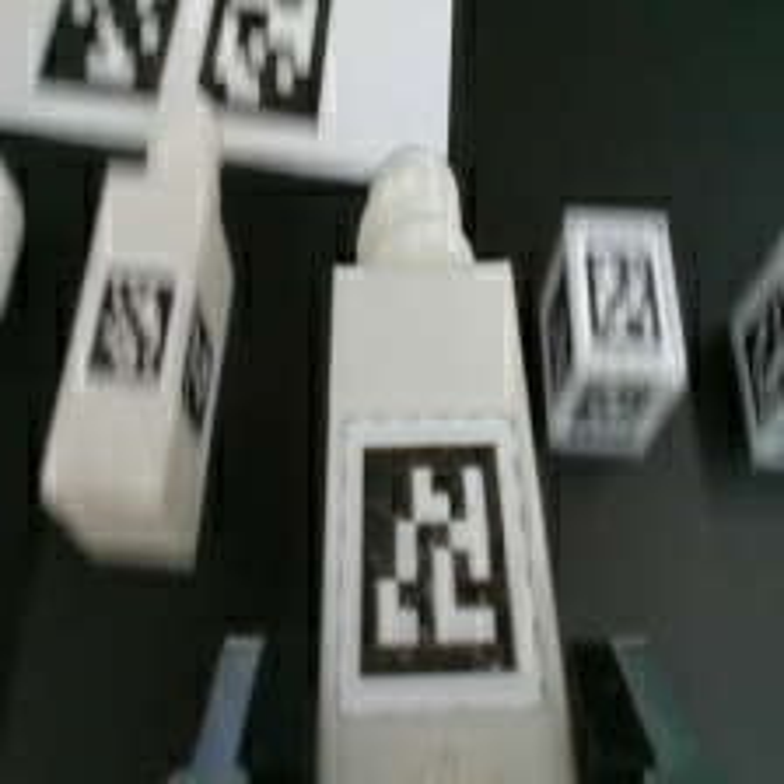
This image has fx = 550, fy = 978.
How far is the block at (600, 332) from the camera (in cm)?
16.1
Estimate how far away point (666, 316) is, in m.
0.160
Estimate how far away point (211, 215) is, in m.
0.168
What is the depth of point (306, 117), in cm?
21.2
